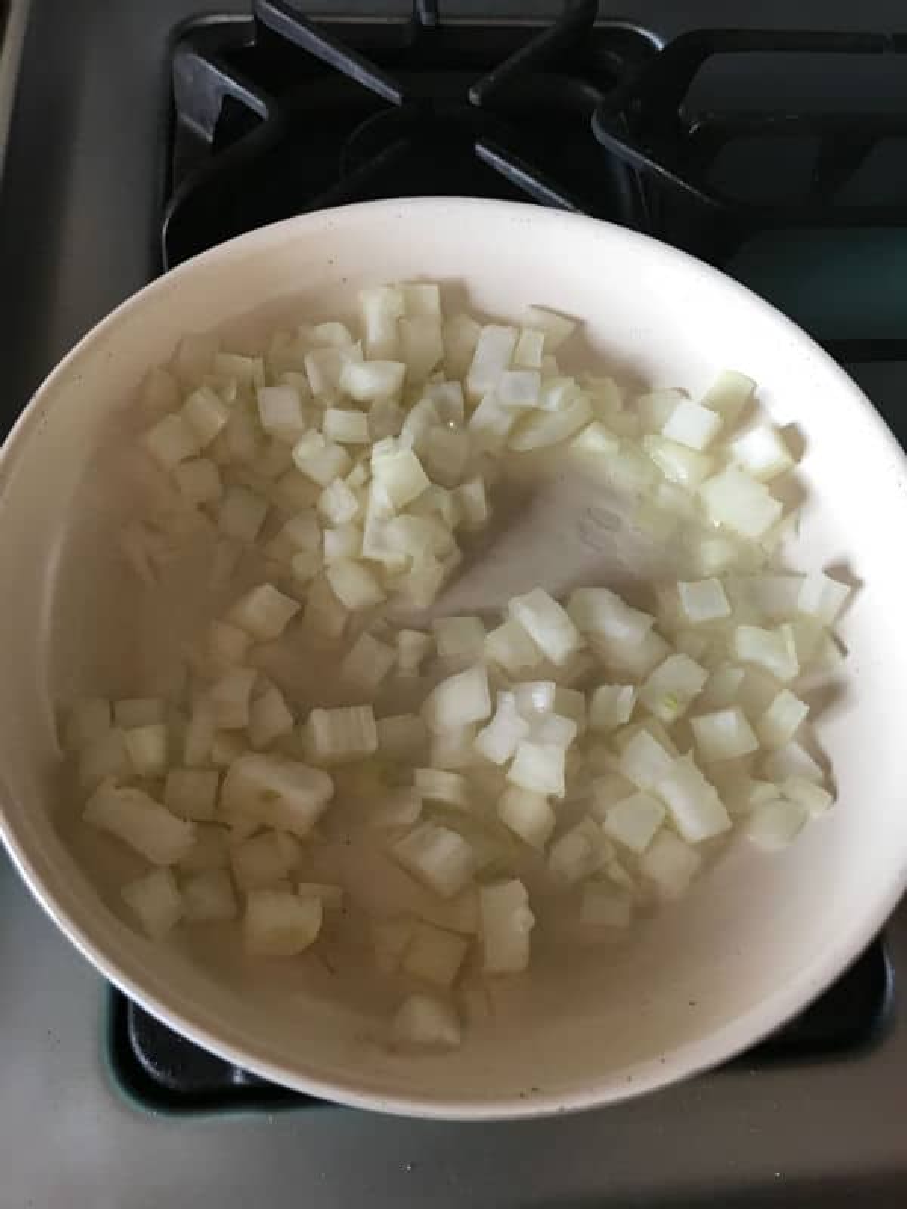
1. What would you say the width of the chopped onion at (505, 927) is (centimeters)? Answer in a sentence.
To grasp the chopped onion at (505, 927), the gripper must open about 1.4 centimetres.
2. What would you say the width of the diced onion piece at (275, 792) is (centimeters)? Answer in a sentence.
To grasp the diced onion piece at (275, 792), the gripper must open about 1.9 centimetres.
3. Length of the straight line joining the diced onion piece at (275, 792) and the chopped onion at (505, 927) (centimeters)? Answer in a sentence.
As the crow flies, the diced onion piece at (275, 792) to the chopped onion at (505, 927) is 7.2 centimetres.
4. What's the depth of the chopped onion at (505, 927) in this frame (centimeters)? Answer in a sentence.
The estimated depth of the chopped onion at (505, 927) from the camera is 48.5 centimetres.
5. How long is the diced onion piece at (275, 792), measured along its longest visible side (centimeters)? Answer in a sentence.
Measured end to end, the diced onion piece at (275, 792) is approximately 2.9 centimetres.
